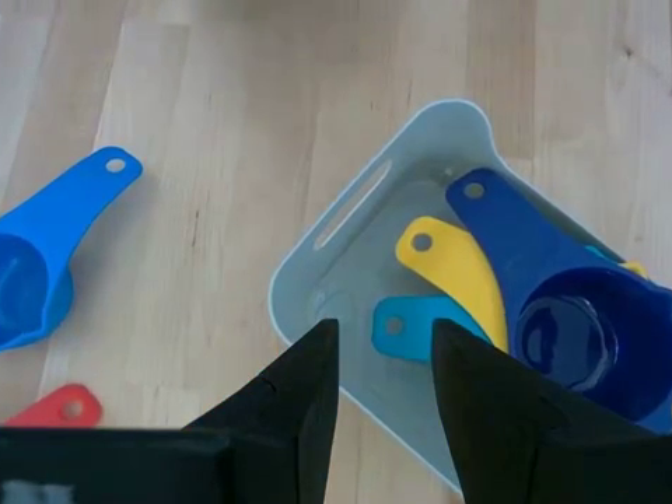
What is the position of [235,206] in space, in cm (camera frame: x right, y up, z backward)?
(-6.2, 2.8, -28.2)

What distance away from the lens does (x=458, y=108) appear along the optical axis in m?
0.208

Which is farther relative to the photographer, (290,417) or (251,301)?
(251,301)

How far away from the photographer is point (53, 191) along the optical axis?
248 millimetres

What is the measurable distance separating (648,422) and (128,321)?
270mm

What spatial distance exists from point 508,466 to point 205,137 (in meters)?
0.272

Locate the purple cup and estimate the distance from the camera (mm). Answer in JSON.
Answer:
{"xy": [577, 329], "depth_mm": 233}

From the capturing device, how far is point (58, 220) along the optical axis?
0.796 ft

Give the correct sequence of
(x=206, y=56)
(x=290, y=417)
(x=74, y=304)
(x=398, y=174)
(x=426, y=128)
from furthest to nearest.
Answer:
(x=206, y=56), (x=74, y=304), (x=398, y=174), (x=426, y=128), (x=290, y=417)

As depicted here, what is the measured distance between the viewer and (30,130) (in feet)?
0.959

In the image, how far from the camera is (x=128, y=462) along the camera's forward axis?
0.036 metres

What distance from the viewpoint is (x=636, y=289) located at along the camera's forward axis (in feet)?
0.663

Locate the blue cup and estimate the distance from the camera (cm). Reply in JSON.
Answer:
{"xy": [10, 273], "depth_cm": 26.0}

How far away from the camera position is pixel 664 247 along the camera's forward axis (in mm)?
279

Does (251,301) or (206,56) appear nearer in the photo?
(251,301)

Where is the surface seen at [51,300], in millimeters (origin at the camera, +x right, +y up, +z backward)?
(-146, -25, -232)

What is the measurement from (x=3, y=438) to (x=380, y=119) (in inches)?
11.22

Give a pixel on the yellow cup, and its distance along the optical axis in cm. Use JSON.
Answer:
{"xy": [458, 273], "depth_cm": 21.9}

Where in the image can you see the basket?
(338, 230)

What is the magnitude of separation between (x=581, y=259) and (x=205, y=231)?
0.206 meters

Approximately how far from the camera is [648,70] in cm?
30.7

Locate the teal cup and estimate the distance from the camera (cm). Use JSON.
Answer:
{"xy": [408, 329], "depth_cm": 22.1}
